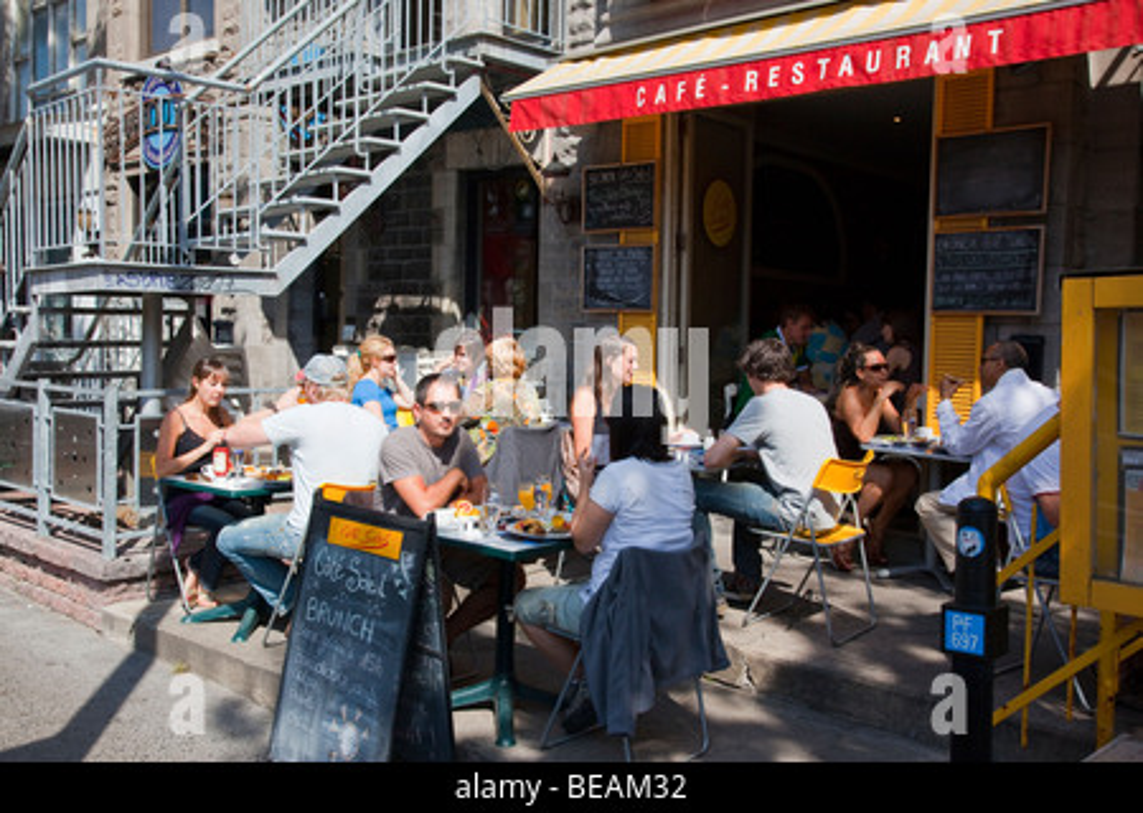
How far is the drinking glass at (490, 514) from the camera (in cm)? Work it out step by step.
Opposite edges: (497, 492), (484, 533)
Actual size ≈ 18.5 cm
Size in the image = √((497 - 484)² + (533 - 492)²) = 43 px
Focal length ≈ 1070 px
Distance = focal length × actual size / size in the image = 1070 × 18.5 / 43 = 460.3 cm
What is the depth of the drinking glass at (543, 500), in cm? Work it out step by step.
Opposite edges: (544, 475), (545, 519)
Actual size ≈ 20.3 cm
Size in the image = √((545 - 544)² + (519 - 475)²) = 44 px
Distance = focal length × actual size / size in the image = 1070 × 20.3 / 44 = 493.7 cm
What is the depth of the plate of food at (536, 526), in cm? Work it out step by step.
Opposite edges: (501, 529), (570, 525)
Actual size ≈ 28.8 cm
Size in the image = √((570 - 501)² + (529 - 525)²) = 69 px
Distance = focal length × actual size / size in the image = 1070 × 28.8 / 69 = 446.6 cm
